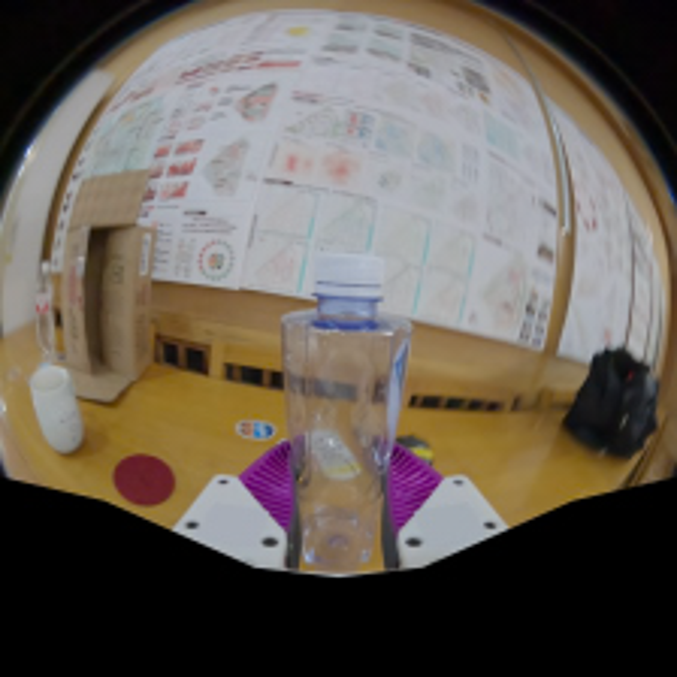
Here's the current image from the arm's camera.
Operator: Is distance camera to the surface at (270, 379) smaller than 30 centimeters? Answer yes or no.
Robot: No
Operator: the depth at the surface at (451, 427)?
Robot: 50.7 centimeters
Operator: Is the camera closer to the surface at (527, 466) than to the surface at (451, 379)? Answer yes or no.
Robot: Yes
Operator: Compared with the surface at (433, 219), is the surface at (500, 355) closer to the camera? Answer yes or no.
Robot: No
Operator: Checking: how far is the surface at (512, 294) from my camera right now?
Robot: 57.0 centimeters
